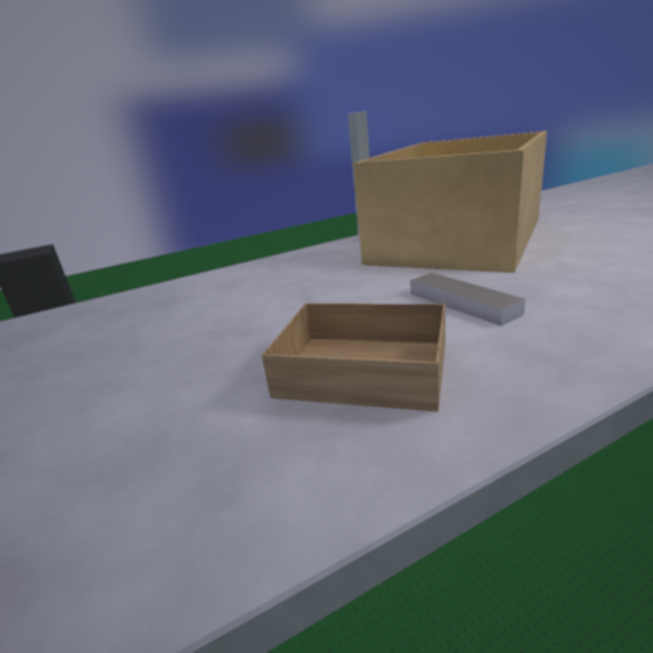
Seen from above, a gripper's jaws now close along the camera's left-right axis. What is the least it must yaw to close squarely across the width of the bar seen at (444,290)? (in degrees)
30

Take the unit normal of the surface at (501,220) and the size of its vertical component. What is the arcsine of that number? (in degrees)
0

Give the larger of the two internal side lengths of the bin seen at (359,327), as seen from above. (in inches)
4.7

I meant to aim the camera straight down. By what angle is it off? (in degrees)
65

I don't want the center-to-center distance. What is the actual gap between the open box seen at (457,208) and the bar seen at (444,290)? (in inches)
2.4

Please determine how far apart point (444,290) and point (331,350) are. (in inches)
5.4

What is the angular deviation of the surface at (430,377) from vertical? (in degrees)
0

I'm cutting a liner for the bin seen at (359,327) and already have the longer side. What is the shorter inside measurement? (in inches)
3.6

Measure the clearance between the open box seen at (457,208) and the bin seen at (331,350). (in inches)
7.5

